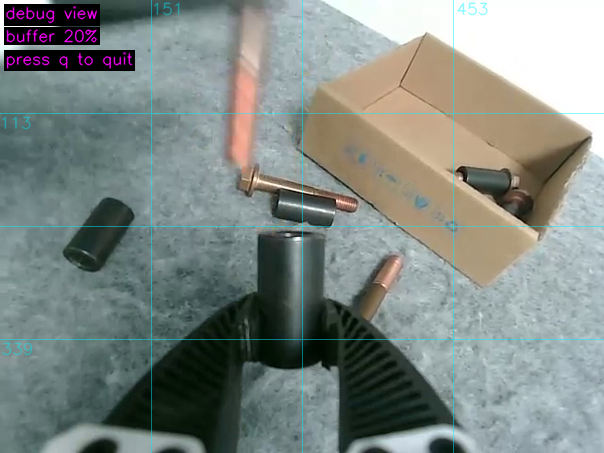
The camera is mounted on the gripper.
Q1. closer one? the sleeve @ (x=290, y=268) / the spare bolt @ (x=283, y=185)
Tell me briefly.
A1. The sleeve, by the look of it.

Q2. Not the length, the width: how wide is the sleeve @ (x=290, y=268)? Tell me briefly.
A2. 1.8 cm or so.

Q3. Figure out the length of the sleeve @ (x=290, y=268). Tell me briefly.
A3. Maybe 3.7 cm.

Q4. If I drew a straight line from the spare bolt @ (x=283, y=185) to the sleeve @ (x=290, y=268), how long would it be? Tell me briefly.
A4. Straight line: 15.0 cm.

